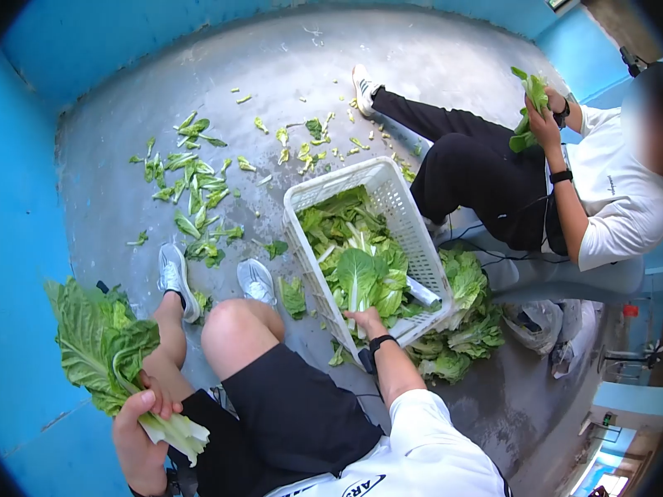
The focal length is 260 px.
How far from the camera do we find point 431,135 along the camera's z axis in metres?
0.891

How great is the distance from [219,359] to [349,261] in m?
0.548

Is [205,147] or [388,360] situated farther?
[205,147]

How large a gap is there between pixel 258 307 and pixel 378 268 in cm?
44.4

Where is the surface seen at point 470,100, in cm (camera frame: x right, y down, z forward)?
(90.7, -95.9, 126.4)

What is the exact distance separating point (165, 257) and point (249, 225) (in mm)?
331

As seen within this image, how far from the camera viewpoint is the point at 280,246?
2.995 ft

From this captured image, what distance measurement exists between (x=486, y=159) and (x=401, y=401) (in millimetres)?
624

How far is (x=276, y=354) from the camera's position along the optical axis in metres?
0.351

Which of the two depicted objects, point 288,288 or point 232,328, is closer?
point 232,328

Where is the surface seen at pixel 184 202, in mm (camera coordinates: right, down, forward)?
(-552, -175, 836)

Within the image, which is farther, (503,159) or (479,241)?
(479,241)

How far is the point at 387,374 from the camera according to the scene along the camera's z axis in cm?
44.2

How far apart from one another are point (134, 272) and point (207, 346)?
68.9 cm

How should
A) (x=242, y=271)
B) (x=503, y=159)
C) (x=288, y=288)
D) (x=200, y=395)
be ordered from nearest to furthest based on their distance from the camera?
(x=200, y=395) → (x=503, y=159) → (x=242, y=271) → (x=288, y=288)

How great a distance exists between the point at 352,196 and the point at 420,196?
252mm

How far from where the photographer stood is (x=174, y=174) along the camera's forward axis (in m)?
0.834

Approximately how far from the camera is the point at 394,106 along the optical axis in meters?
0.916

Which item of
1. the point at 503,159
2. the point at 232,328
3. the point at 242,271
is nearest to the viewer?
the point at 232,328

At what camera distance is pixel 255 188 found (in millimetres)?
915

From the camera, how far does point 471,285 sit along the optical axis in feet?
2.340

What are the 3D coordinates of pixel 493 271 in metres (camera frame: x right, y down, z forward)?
(0.898, 0.128, 1.206)

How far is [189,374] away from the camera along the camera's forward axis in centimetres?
77.2
